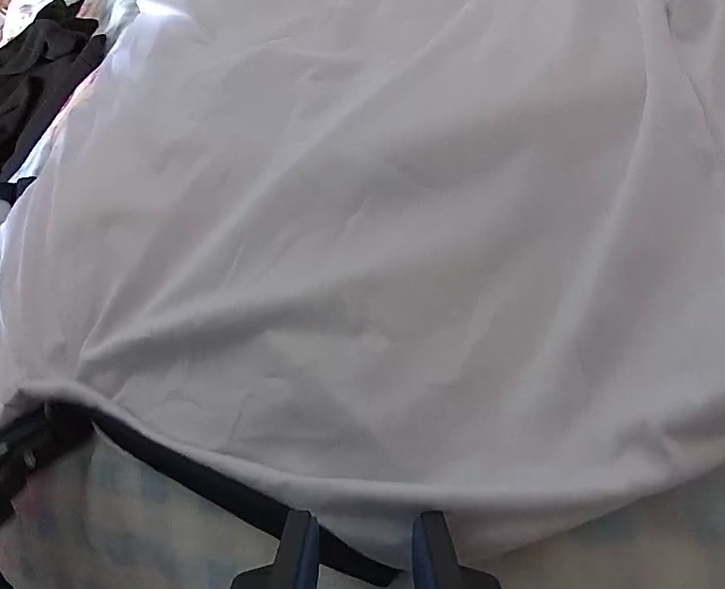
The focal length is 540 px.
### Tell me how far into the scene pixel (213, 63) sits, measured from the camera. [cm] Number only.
30.6

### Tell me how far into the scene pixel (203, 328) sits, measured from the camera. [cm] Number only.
19.2

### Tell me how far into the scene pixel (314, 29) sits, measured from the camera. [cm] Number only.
27.1

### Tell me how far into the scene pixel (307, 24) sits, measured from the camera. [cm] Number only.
27.8

